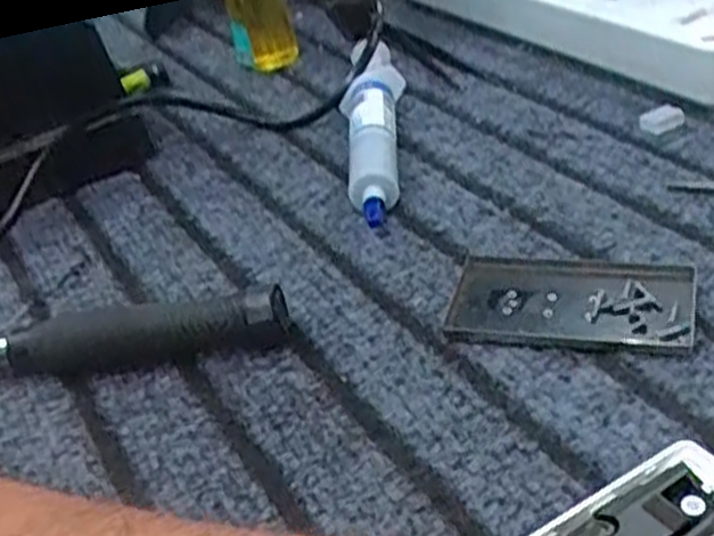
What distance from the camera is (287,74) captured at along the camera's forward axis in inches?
20.81

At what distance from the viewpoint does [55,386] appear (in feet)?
1.055

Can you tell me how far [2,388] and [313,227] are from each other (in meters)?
0.133

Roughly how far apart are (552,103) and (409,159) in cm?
8.1

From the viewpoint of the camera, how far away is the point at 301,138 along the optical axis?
0.453m

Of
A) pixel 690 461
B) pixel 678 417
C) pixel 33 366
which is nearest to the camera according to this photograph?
pixel 690 461

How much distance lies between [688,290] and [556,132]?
0.131 meters

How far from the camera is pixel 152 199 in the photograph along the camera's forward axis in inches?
16.83

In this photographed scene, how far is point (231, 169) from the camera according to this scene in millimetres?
435

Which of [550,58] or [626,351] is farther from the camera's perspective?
[550,58]

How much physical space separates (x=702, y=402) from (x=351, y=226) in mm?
162

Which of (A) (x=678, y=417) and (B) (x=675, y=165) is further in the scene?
(B) (x=675, y=165)

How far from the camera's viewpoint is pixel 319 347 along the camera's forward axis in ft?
1.027

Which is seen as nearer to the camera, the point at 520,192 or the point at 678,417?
the point at 678,417

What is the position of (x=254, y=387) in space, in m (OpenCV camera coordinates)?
(-0.034, 0.039, 0.303)

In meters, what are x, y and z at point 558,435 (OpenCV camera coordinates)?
(0.058, 0.048, 0.262)

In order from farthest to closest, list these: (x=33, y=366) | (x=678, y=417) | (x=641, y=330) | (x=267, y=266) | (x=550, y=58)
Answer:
(x=550, y=58), (x=267, y=266), (x=33, y=366), (x=641, y=330), (x=678, y=417)

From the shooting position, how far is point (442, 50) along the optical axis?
0.504m

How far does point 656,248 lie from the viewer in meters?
0.324

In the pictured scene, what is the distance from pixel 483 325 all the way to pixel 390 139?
12.0cm

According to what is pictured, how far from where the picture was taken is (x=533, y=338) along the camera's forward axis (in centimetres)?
29.6

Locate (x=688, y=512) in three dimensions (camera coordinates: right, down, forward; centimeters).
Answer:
(7.8, 5.7, 21.0)

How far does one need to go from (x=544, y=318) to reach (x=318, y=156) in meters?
0.170
